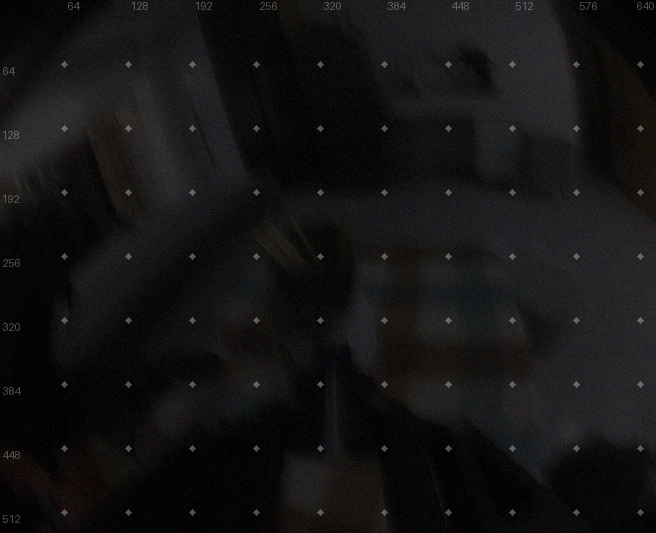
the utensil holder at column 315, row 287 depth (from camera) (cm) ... 28.8
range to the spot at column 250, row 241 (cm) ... 103.4
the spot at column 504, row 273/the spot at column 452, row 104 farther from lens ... spot at column 452, row 104
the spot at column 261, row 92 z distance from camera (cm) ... 161.6
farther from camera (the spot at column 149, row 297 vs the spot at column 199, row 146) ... spot at column 199, row 146
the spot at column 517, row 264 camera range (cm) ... 63.3
